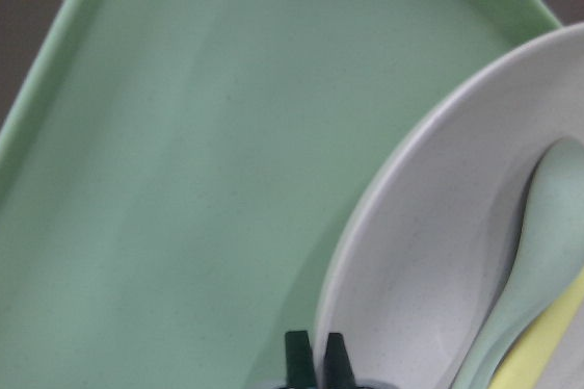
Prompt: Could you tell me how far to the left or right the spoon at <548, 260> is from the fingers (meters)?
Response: right 0.084 m

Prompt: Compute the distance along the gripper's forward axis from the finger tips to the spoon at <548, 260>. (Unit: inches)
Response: around 0.9 in

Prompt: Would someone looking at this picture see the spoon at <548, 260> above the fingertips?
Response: yes

